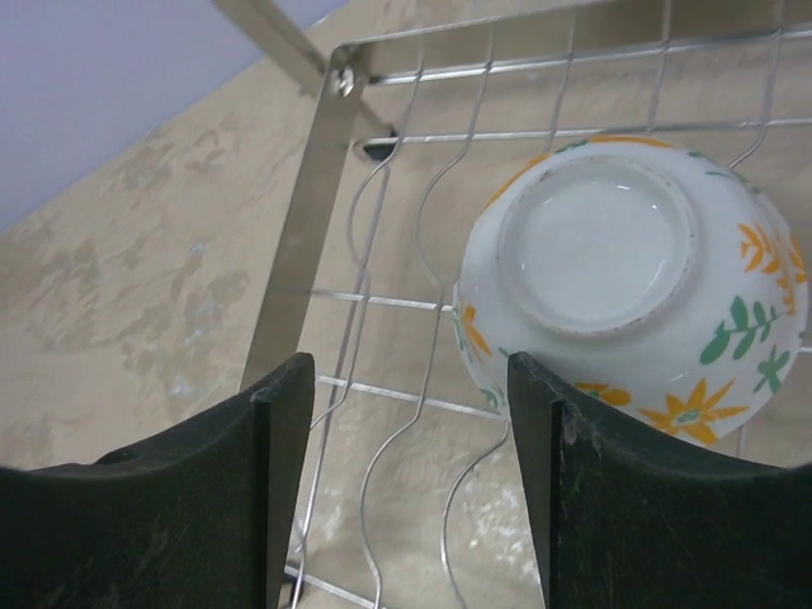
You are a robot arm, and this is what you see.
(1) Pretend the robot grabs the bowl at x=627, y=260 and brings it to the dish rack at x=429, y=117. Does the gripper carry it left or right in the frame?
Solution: Left
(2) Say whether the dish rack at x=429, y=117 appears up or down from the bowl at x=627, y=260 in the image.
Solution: Up
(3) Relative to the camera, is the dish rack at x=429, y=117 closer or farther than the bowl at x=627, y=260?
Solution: Farther
